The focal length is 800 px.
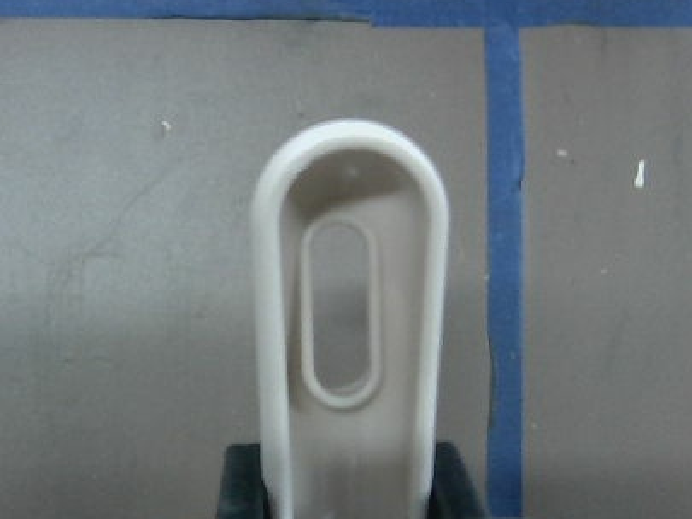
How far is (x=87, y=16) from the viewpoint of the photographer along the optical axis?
22.8 cm

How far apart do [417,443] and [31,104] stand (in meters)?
0.152

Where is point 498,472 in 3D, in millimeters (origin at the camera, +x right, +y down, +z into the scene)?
(42, 60, 226)

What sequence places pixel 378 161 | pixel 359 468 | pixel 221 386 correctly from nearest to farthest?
1. pixel 378 161
2. pixel 359 468
3. pixel 221 386

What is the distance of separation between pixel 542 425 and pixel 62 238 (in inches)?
5.73

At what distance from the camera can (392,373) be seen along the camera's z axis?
146 millimetres

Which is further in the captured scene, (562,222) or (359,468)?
(562,222)

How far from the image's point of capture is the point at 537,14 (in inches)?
9.33

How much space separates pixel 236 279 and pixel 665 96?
133 millimetres

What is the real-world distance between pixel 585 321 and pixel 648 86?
7.0 centimetres

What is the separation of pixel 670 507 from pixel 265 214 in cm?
16.3

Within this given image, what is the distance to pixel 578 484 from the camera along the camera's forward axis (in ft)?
0.745

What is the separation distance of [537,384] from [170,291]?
107 mm

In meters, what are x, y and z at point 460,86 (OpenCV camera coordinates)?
(0.033, -0.050, 0.234)

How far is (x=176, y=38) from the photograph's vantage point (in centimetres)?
22.9

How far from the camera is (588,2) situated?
23.8cm

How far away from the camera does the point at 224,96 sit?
22.9 centimetres

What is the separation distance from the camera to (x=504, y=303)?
0.230m

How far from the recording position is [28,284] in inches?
8.68

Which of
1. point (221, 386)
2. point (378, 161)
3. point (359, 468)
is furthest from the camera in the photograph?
point (221, 386)

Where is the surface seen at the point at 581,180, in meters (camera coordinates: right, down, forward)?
(0.067, -0.022, 0.234)

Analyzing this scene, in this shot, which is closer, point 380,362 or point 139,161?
point 380,362

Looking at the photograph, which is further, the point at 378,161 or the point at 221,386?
the point at 221,386
